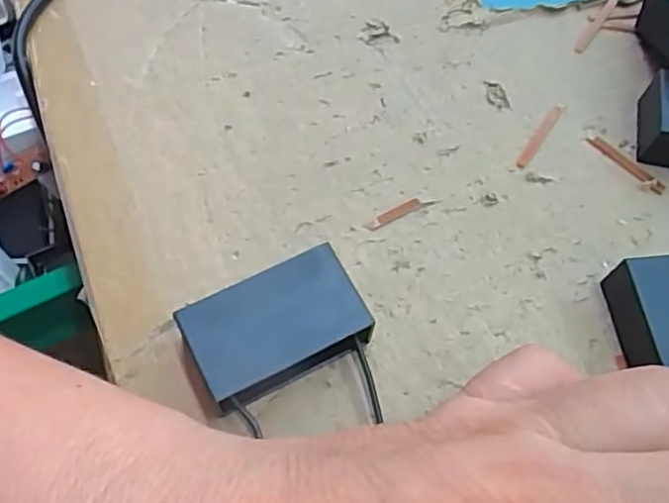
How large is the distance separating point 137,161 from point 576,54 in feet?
0.559

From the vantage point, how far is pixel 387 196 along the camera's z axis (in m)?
0.210

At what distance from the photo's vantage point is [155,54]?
0.235 m

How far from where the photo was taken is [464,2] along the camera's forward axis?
10.03 inches

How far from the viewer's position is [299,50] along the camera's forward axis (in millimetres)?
238

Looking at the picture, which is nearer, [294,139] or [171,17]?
[294,139]

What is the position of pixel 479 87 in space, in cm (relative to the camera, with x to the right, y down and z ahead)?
(5.4, -6.1, 23.4)

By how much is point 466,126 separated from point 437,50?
0.123 ft

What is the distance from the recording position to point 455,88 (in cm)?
23.3

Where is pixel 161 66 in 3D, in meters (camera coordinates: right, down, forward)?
(-0.064, -0.068, 0.233)

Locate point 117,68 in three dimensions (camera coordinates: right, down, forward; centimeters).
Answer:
(-8.0, -6.7, 23.1)

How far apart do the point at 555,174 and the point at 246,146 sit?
0.351ft

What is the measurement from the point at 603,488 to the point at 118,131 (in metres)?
0.186

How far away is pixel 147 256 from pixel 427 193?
93 mm

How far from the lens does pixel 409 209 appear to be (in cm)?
20.8

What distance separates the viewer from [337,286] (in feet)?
0.573

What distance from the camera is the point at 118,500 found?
0.113m

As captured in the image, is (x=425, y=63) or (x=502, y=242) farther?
(x=425, y=63)

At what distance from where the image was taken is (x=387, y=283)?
0.196 m

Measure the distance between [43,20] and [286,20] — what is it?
93 mm

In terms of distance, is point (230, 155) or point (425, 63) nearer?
point (230, 155)
